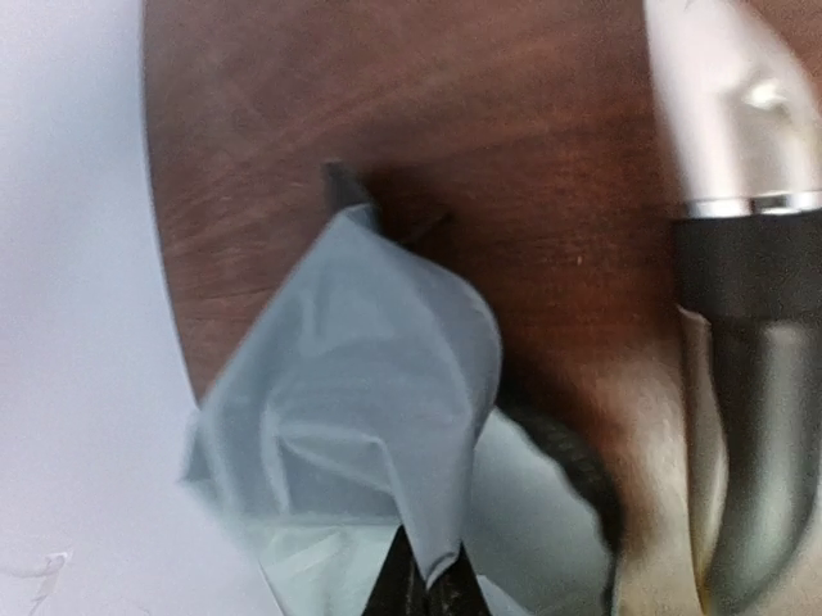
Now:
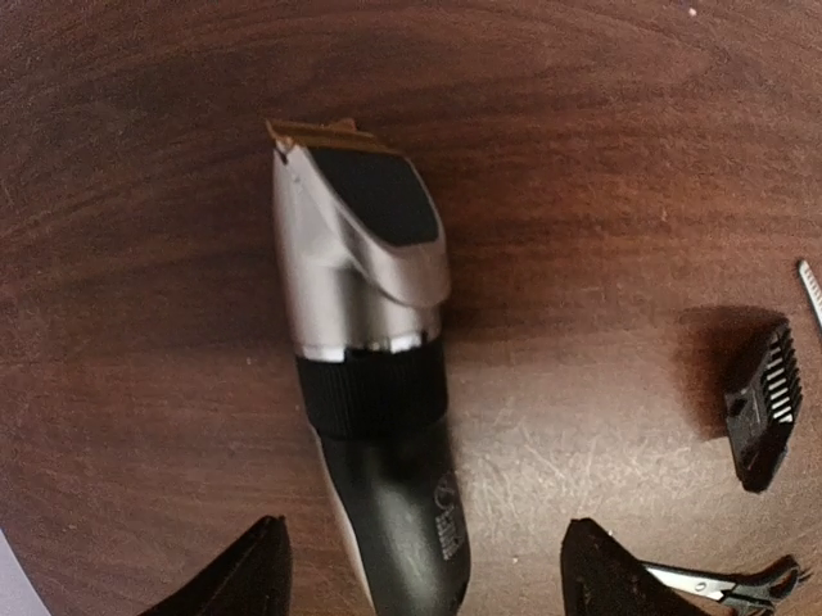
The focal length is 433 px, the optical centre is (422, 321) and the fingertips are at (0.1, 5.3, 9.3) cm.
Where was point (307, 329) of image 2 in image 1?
[692, 177]
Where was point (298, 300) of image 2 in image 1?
[678, 145]
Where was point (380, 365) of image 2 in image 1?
[785, 223]
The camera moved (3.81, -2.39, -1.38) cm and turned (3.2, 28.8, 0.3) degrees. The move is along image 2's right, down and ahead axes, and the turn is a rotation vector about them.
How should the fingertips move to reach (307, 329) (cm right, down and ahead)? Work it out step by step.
In image 1: (692, 177)
Lens distortion: too large to triangulate
Depth ≈ 9.7 cm
Right of the camera = (x − centre x) × depth / focal length = (307 − 422) × 9.7 / 433 = -2.6 cm
Down from the camera = (y − centre y) × depth / focal length = (329 − 321) × 9.7 / 433 = 0.2 cm
Offset = (right, down, depth) − fingertips = (-2.6, 0.2, 9.7) − (0.1, 5.3, 9.3) = (-2.7, -5.1, 0.4) cm
If I closed now, would that point be between the fingertips? no
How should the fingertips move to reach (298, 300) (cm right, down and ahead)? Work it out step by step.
In image 1: (678, 145)
Lens distortion: too large to triangulate
Depth ≈ 9.6 cm
Right of the camera = (x − centre x) × depth / focal length = (298 − 422) × 9.6 / 433 = -2.7 cm
Down from the camera = (y − centre y) × depth / focal length = (300 − 321) × 9.6 / 433 = -0.5 cm
Offset = (right, down, depth) − fingertips = (-2.7, -0.5, 9.6) − (0.1, 5.3, 9.3) = (-2.8, -5.8, 0.3) cm
If I closed now, would that point be between the fingertips? no
